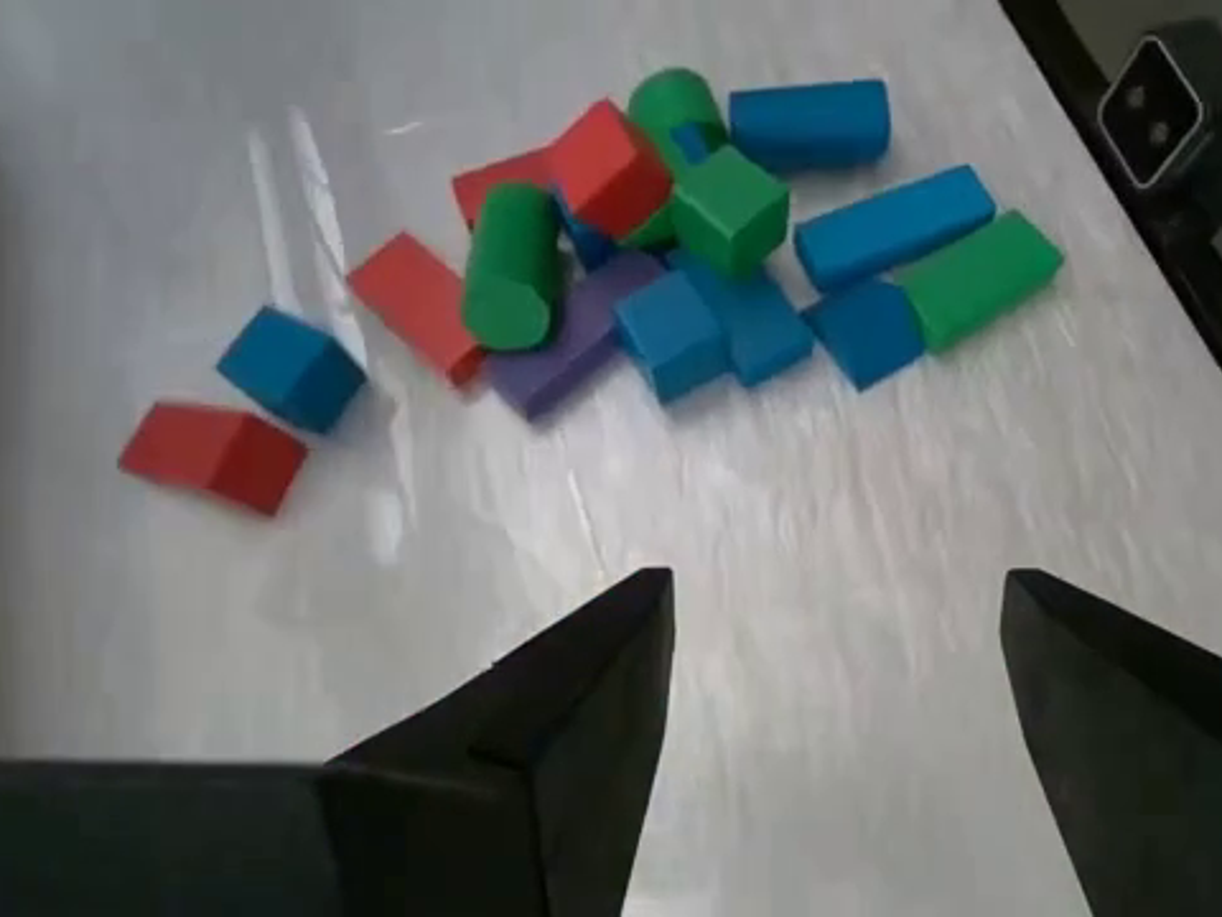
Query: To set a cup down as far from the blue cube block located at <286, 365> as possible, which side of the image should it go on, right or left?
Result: Right.
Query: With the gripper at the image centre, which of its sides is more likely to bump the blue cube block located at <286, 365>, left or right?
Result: Left.
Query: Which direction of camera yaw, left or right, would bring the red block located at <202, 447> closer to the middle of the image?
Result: Left.
